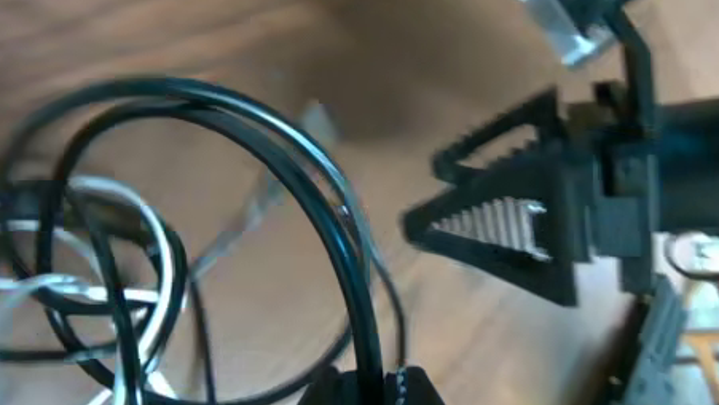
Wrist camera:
the spot at column 21, row 51 camera range:
24.0 centimetres
the spot at column 102, row 212 depth value:
24.6 centimetres
true distance the spot at column 21, row 51 to the spot at column 375, row 201:
20.9 centimetres
point-to-point distance the spot at column 418, row 354–the spot at column 649, row 15:
61.7 centimetres
the spot at column 31, row 171 depth value:
23.3 centimetres
dist the spot at column 102, row 212 to the spot at column 31, row 171:
3.4 centimetres
